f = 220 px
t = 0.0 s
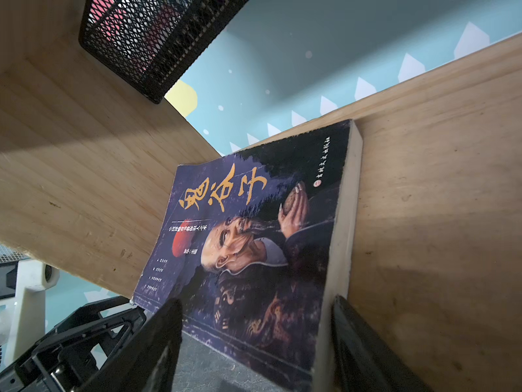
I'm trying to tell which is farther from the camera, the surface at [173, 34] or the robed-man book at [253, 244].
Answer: the surface at [173, 34]
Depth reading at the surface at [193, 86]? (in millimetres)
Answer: ~434 mm
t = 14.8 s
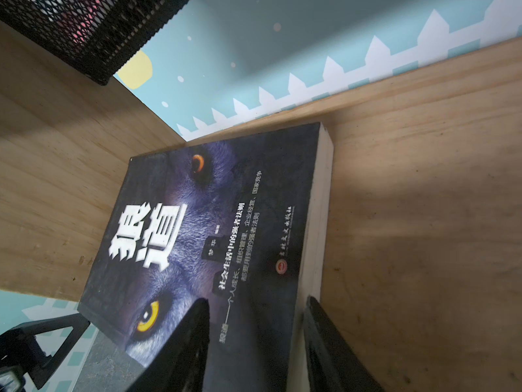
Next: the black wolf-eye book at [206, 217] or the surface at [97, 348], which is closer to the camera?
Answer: the black wolf-eye book at [206, 217]
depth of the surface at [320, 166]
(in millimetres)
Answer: ~129 mm
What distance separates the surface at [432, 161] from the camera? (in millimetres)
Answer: ~122 mm
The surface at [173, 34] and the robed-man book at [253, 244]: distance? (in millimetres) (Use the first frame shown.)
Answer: ~177 mm
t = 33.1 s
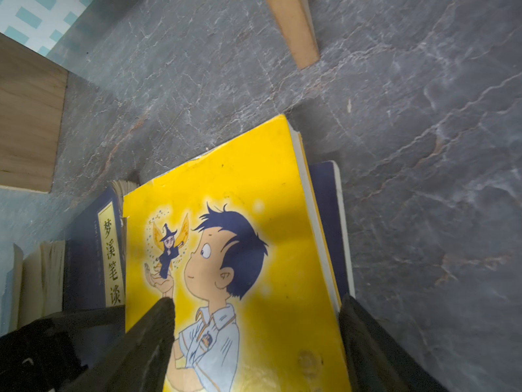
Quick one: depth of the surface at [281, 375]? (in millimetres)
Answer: ~96 mm
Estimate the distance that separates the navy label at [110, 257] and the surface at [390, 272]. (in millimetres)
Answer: ~209 mm
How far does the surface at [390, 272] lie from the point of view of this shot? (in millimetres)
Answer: ~106 mm
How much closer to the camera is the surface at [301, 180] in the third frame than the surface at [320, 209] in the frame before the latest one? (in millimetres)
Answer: 25 mm
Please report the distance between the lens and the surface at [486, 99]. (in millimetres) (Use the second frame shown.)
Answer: ~121 mm
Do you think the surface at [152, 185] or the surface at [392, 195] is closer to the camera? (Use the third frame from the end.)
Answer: the surface at [392, 195]
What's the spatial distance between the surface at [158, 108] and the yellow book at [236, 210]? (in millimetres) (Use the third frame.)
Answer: ~161 mm
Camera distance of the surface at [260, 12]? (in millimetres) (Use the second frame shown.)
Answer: ~285 mm
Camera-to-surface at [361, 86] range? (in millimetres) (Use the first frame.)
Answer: ~334 mm
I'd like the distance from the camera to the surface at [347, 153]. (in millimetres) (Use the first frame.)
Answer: ~126 mm
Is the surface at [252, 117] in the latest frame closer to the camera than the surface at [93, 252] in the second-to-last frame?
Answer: yes
